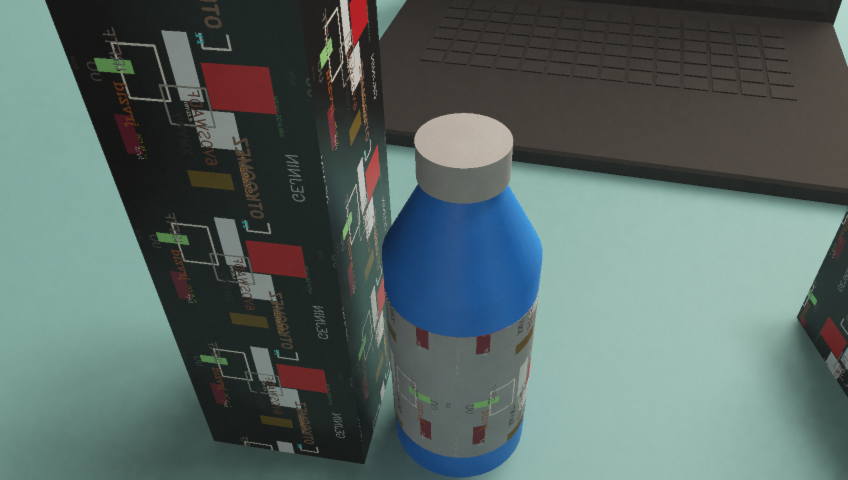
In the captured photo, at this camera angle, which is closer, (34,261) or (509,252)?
(509,252)

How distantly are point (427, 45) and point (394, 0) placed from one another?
0.12 metres

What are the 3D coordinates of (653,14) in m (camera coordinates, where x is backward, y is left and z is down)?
(-0.590, -0.188, -0.185)

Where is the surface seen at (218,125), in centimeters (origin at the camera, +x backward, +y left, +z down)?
(-19.6, 5.6, -3.1)

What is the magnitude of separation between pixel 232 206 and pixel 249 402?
0.336 ft

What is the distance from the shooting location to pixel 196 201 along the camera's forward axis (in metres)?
0.22

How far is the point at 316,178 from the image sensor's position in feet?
0.66

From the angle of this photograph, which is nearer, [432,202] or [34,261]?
[432,202]

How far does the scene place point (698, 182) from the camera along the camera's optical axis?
43.4 cm

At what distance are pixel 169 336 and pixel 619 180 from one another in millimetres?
275

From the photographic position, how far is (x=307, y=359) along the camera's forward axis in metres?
0.26

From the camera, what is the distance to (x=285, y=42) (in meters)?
0.18

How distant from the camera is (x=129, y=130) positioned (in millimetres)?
203

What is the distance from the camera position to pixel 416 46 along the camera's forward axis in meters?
0.56

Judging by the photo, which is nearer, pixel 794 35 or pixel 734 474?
pixel 734 474

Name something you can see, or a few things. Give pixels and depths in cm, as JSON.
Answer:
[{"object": "laptop", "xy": [636, 86], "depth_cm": 50.4}]

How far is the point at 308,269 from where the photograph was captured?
0.747 ft

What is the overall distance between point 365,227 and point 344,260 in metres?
0.03
